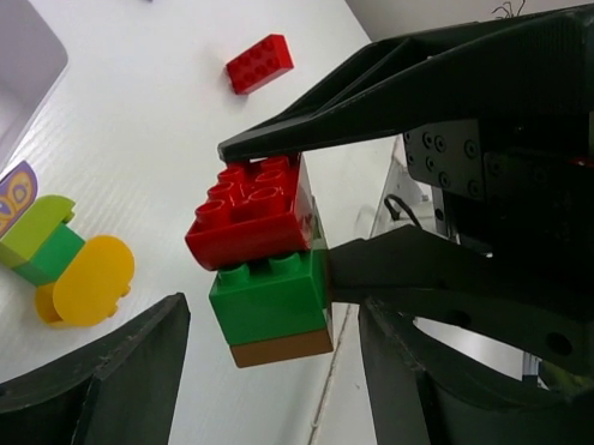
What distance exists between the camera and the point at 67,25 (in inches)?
13.68

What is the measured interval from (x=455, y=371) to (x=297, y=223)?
6.0 centimetres

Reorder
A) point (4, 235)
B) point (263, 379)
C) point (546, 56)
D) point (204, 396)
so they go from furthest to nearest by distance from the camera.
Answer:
point (263, 379), point (204, 396), point (4, 235), point (546, 56)

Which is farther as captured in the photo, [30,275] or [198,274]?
[198,274]

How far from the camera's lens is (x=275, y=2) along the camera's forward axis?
1.781 ft

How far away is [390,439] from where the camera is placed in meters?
0.104

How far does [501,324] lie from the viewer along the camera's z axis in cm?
15.2

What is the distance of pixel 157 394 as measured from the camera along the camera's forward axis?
11.8cm

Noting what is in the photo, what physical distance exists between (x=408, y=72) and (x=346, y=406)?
1.367 ft

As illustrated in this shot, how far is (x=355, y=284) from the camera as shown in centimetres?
17.5

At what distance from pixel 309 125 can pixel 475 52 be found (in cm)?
5.3

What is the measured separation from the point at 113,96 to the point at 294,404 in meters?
0.309

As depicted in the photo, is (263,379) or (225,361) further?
(263,379)

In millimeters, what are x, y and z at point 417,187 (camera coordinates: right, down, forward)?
(173, -49, 683)

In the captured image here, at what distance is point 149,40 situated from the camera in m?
0.401

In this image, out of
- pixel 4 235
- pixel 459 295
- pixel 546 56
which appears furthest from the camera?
pixel 4 235

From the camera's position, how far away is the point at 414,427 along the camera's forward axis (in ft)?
0.276

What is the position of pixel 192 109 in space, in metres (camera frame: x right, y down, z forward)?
(-0.092, -0.099, 0.419)

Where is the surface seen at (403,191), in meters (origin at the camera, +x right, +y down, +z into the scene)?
(0.149, -0.043, 0.659)

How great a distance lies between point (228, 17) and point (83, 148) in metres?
0.226

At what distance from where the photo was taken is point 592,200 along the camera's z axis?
0.423 feet

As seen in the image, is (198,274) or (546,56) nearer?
(546,56)
